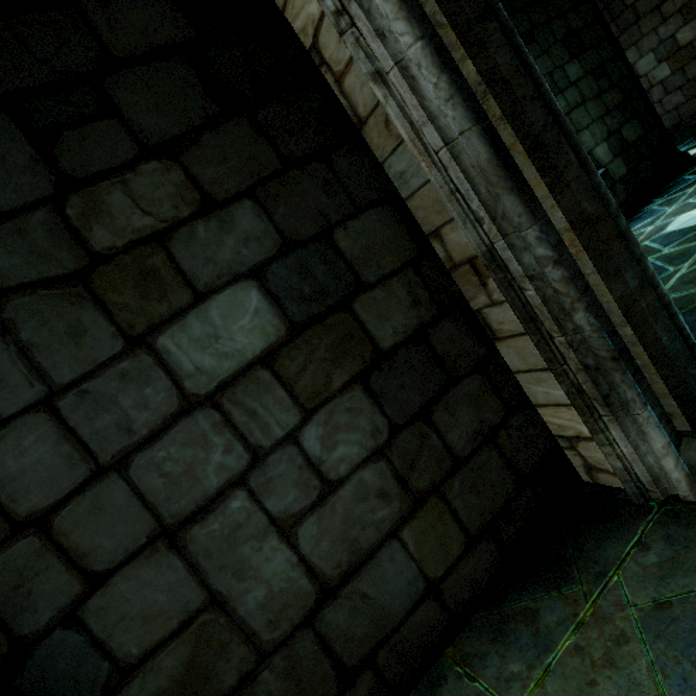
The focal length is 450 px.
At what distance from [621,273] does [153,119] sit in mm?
2243

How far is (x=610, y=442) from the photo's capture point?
7.64 ft

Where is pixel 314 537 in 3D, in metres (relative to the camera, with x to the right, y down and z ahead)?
(-0.16, 0.89, 2.11)

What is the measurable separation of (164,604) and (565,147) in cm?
260

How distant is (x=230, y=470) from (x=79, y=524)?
61 cm

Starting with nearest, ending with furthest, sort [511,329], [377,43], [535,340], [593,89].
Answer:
1. [377,43]
2. [535,340]
3. [511,329]
4. [593,89]

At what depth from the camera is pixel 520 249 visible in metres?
2.14

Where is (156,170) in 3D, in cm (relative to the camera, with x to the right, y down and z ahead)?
(-87, -81, 204)

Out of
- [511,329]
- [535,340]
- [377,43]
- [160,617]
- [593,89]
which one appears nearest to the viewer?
[160,617]

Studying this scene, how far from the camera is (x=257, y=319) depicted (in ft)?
7.01

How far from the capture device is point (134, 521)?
184 centimetres

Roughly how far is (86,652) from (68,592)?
0.82 feet

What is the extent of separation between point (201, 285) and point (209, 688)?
1723 millimetres

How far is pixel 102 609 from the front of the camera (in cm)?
176

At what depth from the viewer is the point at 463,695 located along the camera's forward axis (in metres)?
2.03

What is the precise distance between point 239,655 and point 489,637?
47.1 inches

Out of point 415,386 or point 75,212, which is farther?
point 415,386

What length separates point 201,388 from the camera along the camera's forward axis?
200 cm

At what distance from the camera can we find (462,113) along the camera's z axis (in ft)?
6.39

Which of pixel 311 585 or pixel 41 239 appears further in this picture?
pixel 311 585

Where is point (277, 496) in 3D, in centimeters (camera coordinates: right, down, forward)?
(-33, 69, 207)

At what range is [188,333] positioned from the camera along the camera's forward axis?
2.01 metres

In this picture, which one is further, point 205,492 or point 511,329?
point 511,329
